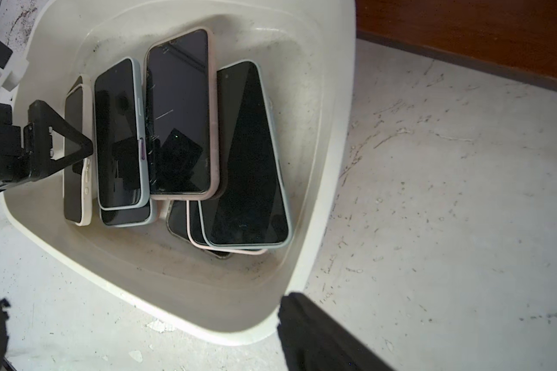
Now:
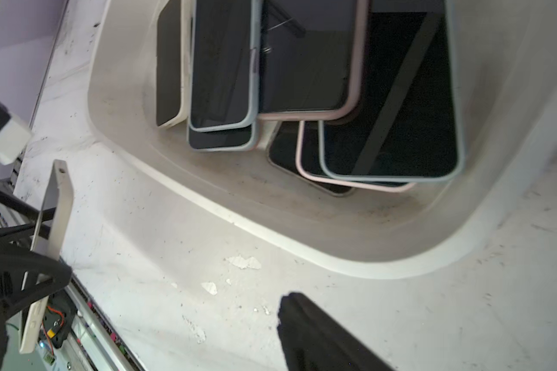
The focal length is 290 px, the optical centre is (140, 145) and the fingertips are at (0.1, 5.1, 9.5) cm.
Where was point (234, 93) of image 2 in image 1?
[131, 172]
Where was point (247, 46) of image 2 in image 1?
[135, 136]
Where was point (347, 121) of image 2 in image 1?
[216, 198]
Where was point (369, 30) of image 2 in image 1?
[219, 127]
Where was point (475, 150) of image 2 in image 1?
[299, 223]
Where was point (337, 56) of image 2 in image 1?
[201, 149]
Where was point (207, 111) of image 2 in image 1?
[112, 193]
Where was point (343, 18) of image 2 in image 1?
[201, 117]
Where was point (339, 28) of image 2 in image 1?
[199, 125]
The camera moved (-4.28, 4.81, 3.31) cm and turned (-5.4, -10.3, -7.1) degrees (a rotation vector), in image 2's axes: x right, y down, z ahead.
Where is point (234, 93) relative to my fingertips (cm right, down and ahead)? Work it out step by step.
Match in image 1: (131, 172)
Lens distortion: small, but non-square pixels can throw off triangulation
Estimated depth: about 25.7 cm
Right of the camera: about 8.4 cm
Down from the camera: about -4.3 cm
From the fingertips = (right, down, depth) - fingertips = (8.4, -4.3, 25.7) - (0.1, 5.1, 9.5) = (8.3, -9.4, 16.2) cm
Between the fingers? no
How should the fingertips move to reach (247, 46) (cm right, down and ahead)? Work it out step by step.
Match in image 1: (135, 136)
Lens distortion: small, but non-square pixels can throw off triangulation
Estimated depth: about 25.1 cm
Right of the camera: about 9.3 cm
Down from the camera: about -8.0 cm
From the fingertips = (right, down, depth) - fingertips = (9.3, -8.0, 25.1) - (0.1, 5.1, 9.5) = (9.2, -13.1, 15.6) cm
Between the fingers? no
